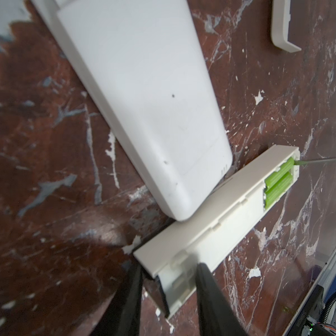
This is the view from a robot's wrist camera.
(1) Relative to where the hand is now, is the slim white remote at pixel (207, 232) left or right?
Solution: Relative to the gripper, the slim white remote at pixel (207, 232) is on the right.
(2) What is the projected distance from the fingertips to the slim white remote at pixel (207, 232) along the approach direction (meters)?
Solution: Moving straight along its axis, the tool tip reaches the level of the slim white remote at pixel (207, 232) after 0.011m.
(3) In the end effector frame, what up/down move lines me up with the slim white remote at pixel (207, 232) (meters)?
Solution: From the hand camera's perspective, the slim white remote at pixel (207, 232) is offset from the gripper centerline by 0.016m up.
